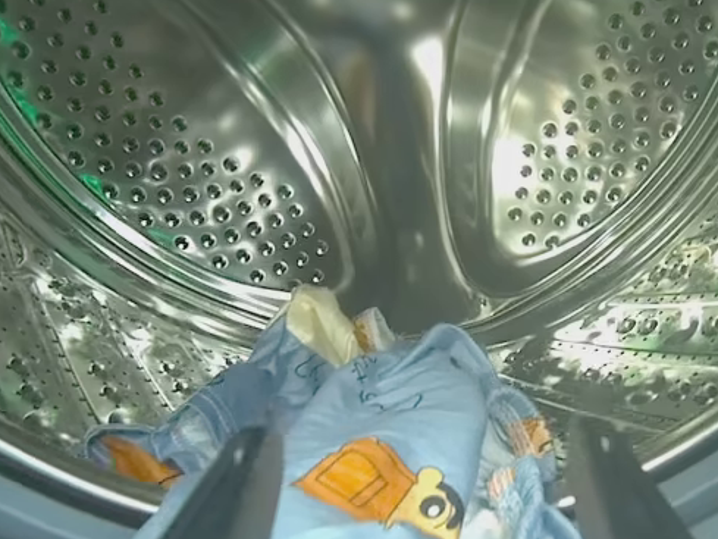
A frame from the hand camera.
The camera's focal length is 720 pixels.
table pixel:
not visible
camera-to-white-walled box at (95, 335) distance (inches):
no white-walled box in this image
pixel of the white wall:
not in view
the clothes at (373, 535) camera distance (inches):
5.9
pixel (381, 503) depth (inches):
6.9
